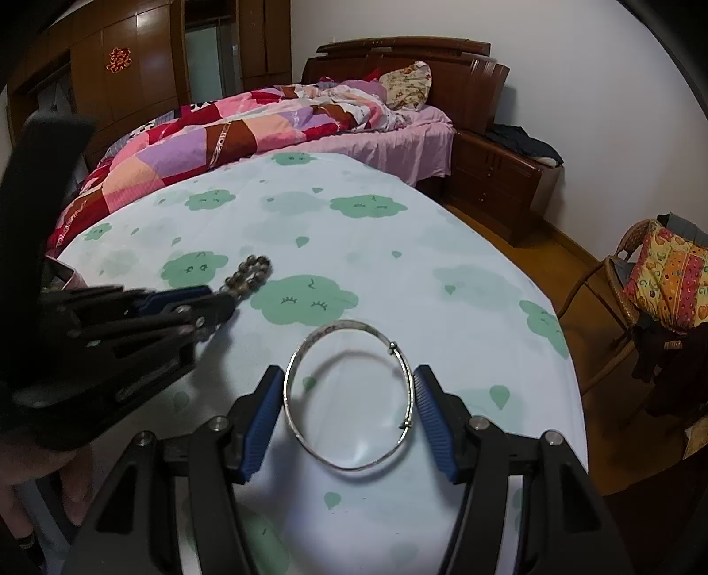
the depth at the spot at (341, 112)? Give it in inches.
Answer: 38.7 inches.
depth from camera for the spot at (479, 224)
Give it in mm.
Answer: 1318 millimetres.
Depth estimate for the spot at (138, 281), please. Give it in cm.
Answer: 19.2 centimetres.
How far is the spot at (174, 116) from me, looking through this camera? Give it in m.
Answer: 1.294 metres.
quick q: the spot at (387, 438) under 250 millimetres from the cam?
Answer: Yes.
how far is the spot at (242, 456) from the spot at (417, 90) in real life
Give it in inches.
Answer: 67.3 inches.
